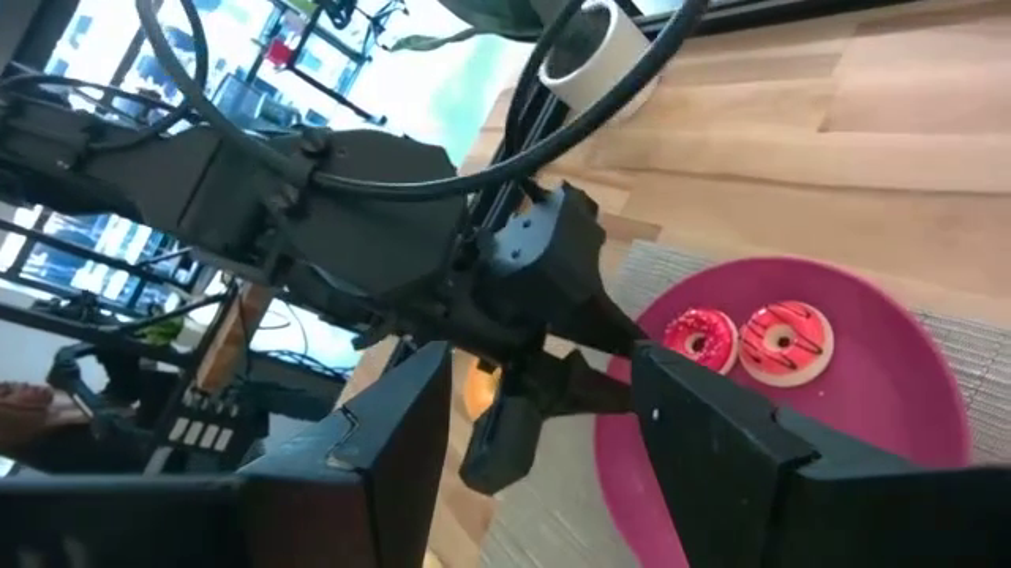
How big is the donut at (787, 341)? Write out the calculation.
Real span ≈ 4.8 cm
Edges: (786, 302), (786, 387)
Span in pixels = 387 - 302 = 85 px
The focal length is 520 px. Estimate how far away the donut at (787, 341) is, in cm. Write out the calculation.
Depth = focal length · real span / span in pixels = 520 · 4.8 / 85 = 29.4 cm
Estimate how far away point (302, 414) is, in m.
1.63
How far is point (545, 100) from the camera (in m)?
0.59
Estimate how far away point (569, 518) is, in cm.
36.7
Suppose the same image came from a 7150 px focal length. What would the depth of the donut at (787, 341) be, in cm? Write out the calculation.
Depth = focal length · real span / span in pixels = 7150 · 4.8 / 85 = 403.8 cm
